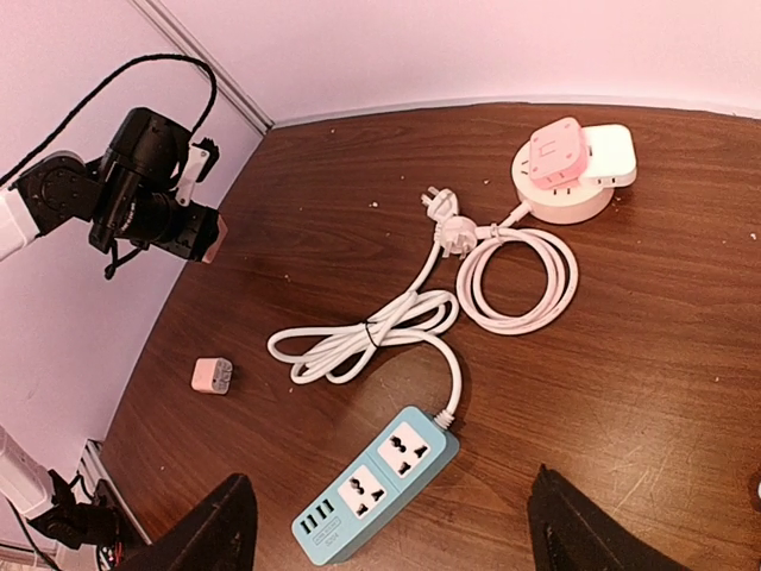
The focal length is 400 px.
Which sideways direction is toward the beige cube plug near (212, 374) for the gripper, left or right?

left

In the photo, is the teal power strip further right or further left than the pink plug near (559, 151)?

left

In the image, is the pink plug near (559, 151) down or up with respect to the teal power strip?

up

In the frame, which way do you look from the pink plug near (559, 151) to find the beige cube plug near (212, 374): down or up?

down

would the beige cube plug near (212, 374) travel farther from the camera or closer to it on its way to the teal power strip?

closer

